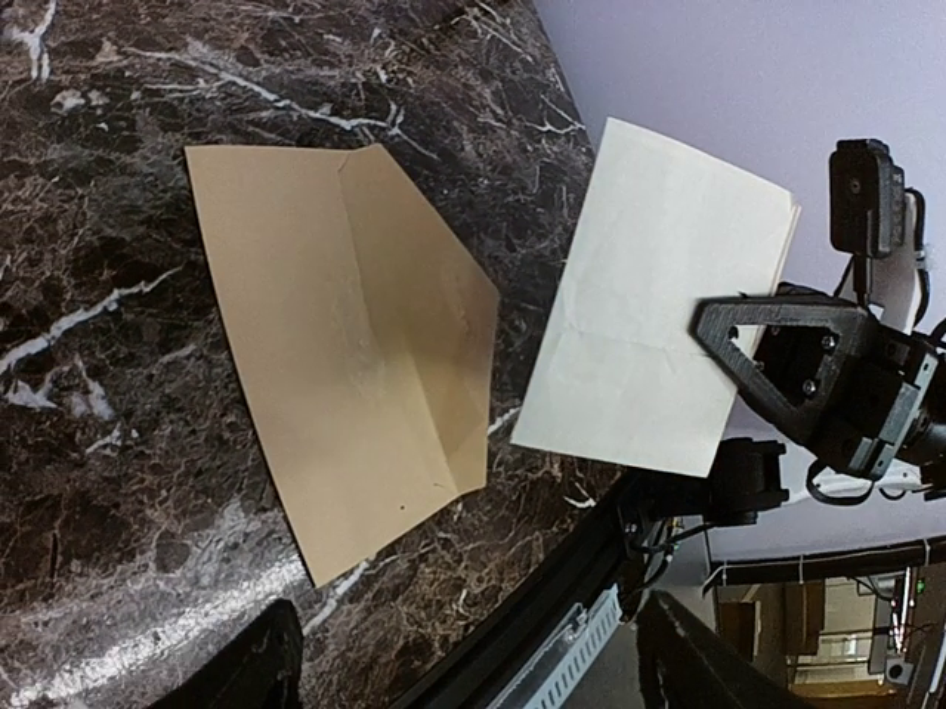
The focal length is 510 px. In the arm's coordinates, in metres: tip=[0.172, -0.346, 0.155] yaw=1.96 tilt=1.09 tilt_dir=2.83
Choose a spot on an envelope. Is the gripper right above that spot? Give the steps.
Envelope: at (359, 309)
Where the gripper would land: (203, 562)
Gap right in the image ≈ 0.070 m
Gap up in the image ≈ 0.130 m
Image right, in the arm's axes = (cos(yaw), sin(yaw)) = (cos(1.96), sin(1.96)) = (-0.379, 0.925)
Image up, in the arm's axes = (-sin(yaw), cos(yaw)) = (-0.925, -0.379)
Move = gap right · image right + gap up · image up = 0.070 · (-0.379, 0.925) + 0.130 · (-0.925, -0.379) = (-0.147, 0.015) m
Target = tip + move = (0.172, -0.346) + (-0.147, 0.015) = (0.025, -0.331) m
Distance to move = √((-0.147)² + 0.015²) = 0.148 m
Lined up (within 0.02 m)? 0.148 ≥ 0.02, so no
